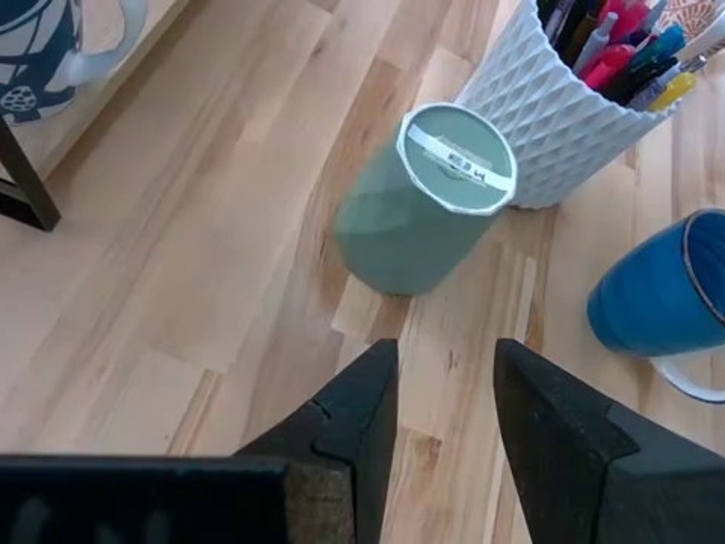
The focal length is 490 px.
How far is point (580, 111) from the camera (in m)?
0.29
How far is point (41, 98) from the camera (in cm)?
22.0
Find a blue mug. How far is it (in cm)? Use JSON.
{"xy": [687, 299], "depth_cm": 28.6}
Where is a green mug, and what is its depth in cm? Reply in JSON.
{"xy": [426, 198], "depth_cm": 24.0}
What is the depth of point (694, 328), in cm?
29.3
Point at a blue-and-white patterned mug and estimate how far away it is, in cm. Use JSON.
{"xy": [17, 35], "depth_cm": 18.4}
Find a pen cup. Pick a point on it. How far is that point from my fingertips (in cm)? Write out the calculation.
Where the fingertips would meet: pixel (453, 362), depth ≈ 11.0 cm
Pen cup: pixel (567, 130), depth ≈ 30.3 cm
Forward = object depth - fingertip depth = 30.3 - 11.0 = 19.3 cm
Right of the fingertips ≈ 8.9 cm
Down from the fingertips ≈ -11.0 cm
Total distance = √(forward² + right² + down²) = √(19.3² + 8.9² + (-11.0)²) = 23.9 cm
